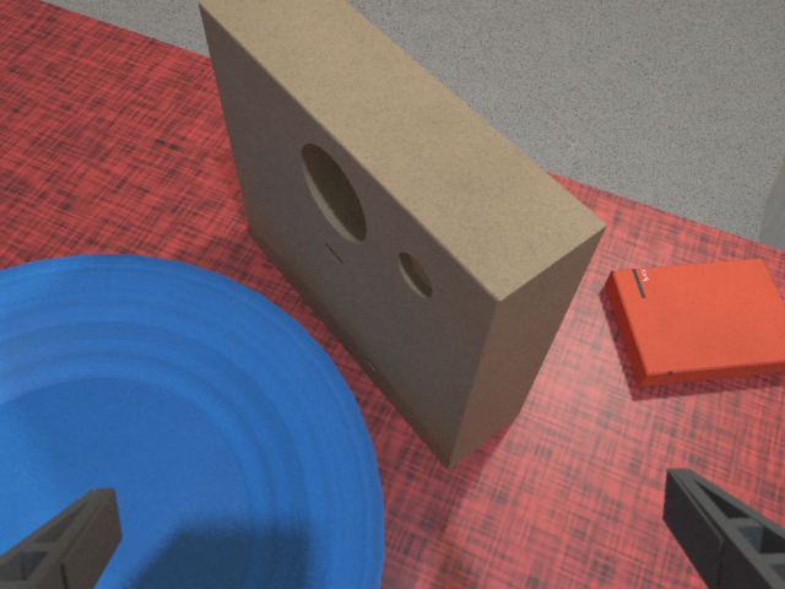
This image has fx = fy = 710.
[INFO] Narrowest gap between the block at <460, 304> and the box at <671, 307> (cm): 5.7 cm
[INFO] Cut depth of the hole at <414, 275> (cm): 0.5 cm
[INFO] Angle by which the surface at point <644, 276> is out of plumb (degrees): 90 degrees
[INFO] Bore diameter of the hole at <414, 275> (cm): 1.7 cm
